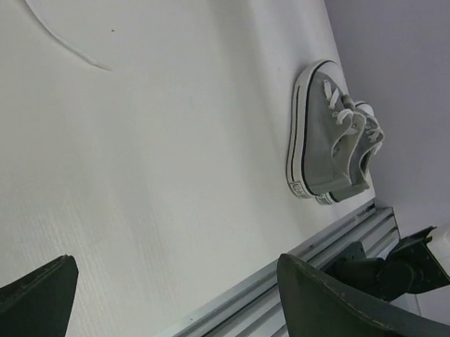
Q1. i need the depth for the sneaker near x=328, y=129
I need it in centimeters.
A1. About 52.2 centimeters

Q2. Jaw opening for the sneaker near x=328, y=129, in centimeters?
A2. About 9.8 centimeters

